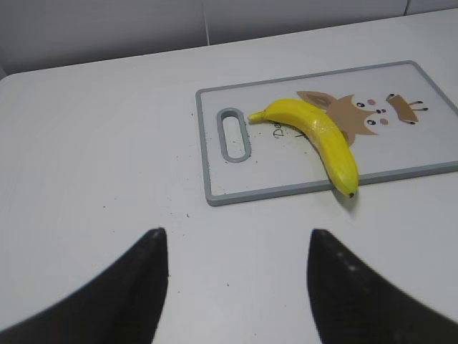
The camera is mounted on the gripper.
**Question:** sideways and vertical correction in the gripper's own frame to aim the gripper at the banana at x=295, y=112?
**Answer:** Move 8.3 cm right and 3.3 cm down.

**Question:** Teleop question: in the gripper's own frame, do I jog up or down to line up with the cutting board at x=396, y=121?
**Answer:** It's down in the gripper's frame.

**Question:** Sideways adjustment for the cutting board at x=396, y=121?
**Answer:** 22.6 cm right, approximately.

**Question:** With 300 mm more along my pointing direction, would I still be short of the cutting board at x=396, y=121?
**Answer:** Yep.

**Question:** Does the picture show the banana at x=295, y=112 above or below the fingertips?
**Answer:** In the picture, the banana at x=295, y=112 is above the fingertips.

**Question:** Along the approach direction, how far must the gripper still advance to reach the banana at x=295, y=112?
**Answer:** 37.3 cm forward.

